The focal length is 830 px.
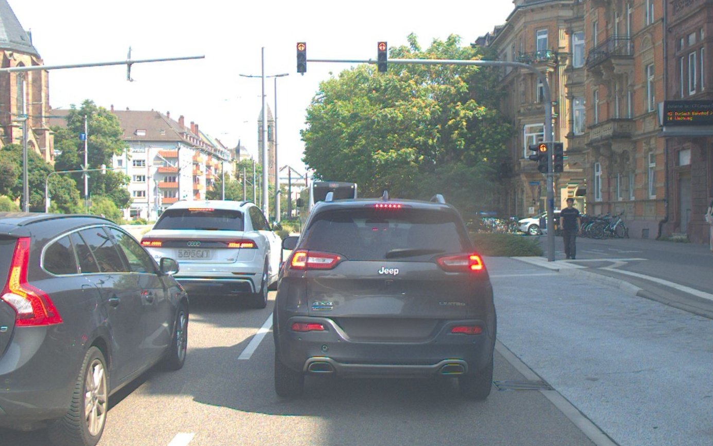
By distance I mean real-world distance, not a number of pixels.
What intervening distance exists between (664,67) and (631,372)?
30.1 m

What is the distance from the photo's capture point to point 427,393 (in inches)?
259

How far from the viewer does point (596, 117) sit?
45.4 m

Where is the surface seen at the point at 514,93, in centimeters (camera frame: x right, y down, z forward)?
(1303, -1018, 6852)

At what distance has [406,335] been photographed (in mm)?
6341

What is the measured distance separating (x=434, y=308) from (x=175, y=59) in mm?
18399

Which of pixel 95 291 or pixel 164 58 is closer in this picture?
pixel 95 291

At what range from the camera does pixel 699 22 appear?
1130 inches

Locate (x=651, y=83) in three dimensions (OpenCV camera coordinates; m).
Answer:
(13.36, -6.02, 37.52)

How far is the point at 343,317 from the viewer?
20.9 ft

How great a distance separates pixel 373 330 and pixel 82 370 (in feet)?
7.50

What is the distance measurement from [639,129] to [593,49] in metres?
5.69

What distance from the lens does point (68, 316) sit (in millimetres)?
4925

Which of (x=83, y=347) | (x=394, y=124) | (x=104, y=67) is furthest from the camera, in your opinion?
(x=394, y=124)

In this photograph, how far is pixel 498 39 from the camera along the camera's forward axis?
2851 inches

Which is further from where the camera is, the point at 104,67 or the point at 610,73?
the point at 610,73

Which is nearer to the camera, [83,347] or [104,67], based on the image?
[83,347]

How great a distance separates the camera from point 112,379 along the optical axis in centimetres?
576

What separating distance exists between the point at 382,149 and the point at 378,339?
69.9 m

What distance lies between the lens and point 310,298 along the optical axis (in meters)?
6.35

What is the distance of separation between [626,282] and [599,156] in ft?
94.9

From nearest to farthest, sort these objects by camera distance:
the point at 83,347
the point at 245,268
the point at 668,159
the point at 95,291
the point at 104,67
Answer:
the point at 83,347
the point at 95,291
the point at 245,268
the point at 104,67
the point at 668,159

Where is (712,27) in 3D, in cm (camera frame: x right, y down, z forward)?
(1203, -630, 2800)
